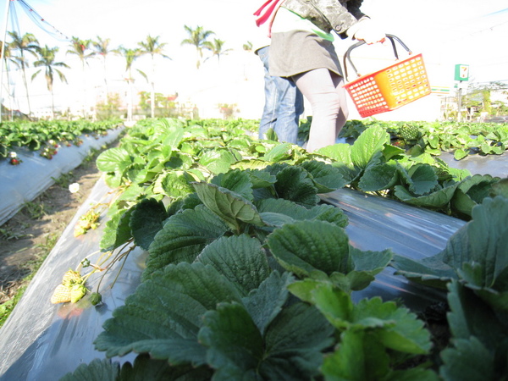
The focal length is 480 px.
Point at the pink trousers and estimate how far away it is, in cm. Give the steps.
Pixel: (323, 105)
Endpoints: (320, 69), (328, 145)
Size in pixels = √((328 − 320)² + (145 − 69)²) = 76 px
True size ≈ 34.8 cm
Depth = focal length × true size ÷ size in pixels = 480 × 34.8 ÷ 76 = 219.8 cm
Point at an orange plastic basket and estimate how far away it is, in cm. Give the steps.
Pixel: (388, 84)
Endpoints: (350, 96), (426, 71)
Size in pixels = √((426 − 350)² + (96 − 71)²) = 80 px
True size ≈ 41.4 cm
Depth = focal length × true size ÷ size in pixels = 480 × 41.4 ÷ 80 = 248.4 cm
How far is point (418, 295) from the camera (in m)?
0.78
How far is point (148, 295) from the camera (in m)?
0.71
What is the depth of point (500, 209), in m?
0.68
